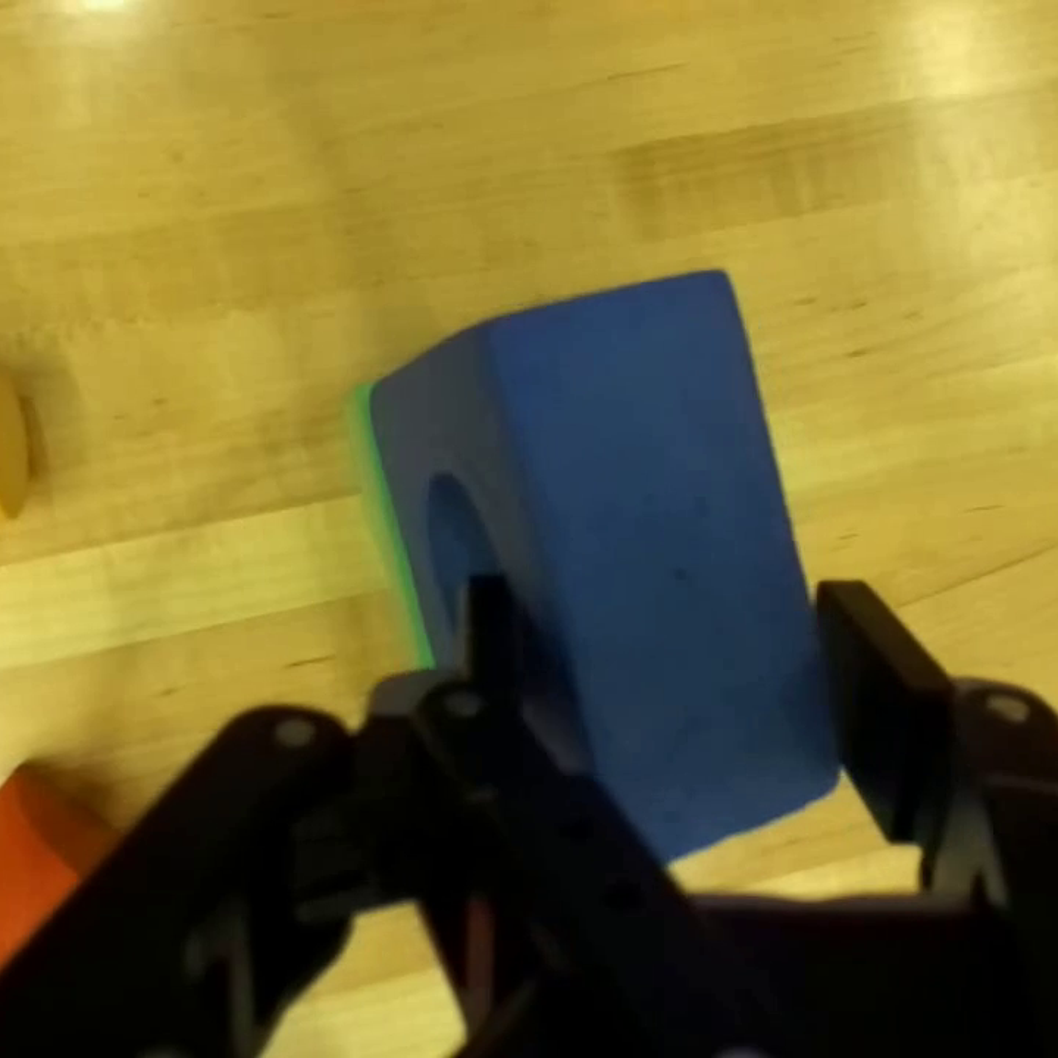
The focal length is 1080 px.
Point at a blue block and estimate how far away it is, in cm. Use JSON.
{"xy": [576, 465], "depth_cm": 15.1}
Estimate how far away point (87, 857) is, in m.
0.25
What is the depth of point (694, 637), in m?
0.15
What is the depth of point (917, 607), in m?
0.32
